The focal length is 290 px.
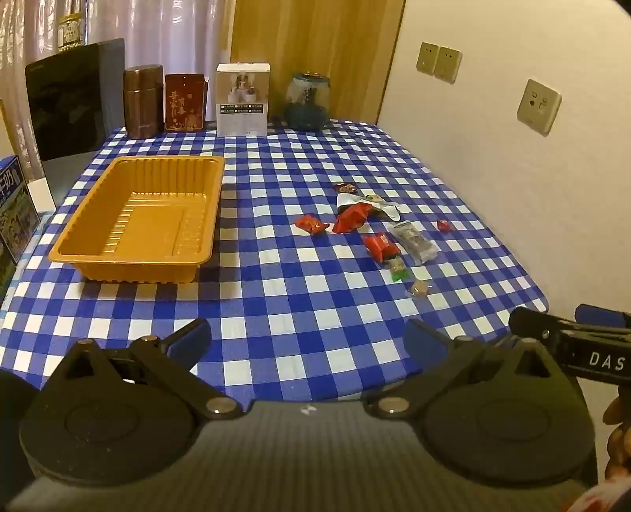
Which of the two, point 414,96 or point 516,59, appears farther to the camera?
point 414,96

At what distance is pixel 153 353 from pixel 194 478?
50 millimetres

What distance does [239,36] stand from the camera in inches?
25.55

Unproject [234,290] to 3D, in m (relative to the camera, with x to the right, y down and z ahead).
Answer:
(-0.090, 0.052, 0.358)

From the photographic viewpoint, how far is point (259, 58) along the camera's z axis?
0.71m

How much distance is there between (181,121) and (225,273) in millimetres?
538

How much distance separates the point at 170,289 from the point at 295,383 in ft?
0.63

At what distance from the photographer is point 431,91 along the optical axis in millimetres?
667

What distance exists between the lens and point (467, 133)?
581 mm

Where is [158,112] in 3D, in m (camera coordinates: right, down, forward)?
(-0.398, -0.366, 0.659)

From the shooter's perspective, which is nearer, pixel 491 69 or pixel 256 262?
pixel 256 262

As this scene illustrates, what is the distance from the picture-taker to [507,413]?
47 mm

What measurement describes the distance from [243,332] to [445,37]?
820 mm

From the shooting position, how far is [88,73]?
1.991 feet

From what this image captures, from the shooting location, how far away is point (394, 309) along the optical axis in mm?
366

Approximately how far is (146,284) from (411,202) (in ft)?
1.68

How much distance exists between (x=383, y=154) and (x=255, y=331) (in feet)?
2.04

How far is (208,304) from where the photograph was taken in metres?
0.34

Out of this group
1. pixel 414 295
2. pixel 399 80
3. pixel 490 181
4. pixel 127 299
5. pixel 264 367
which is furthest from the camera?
pixel 399 80

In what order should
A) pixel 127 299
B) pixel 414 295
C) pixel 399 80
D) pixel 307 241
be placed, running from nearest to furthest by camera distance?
pixel 127 299
pixel 414 295
pixel 307 241
pixel 399 80

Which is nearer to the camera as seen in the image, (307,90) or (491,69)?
(491,69)

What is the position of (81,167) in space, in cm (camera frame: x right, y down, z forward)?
(-81.1, -29.0, 79.8)

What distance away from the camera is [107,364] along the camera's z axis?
6.6 cm
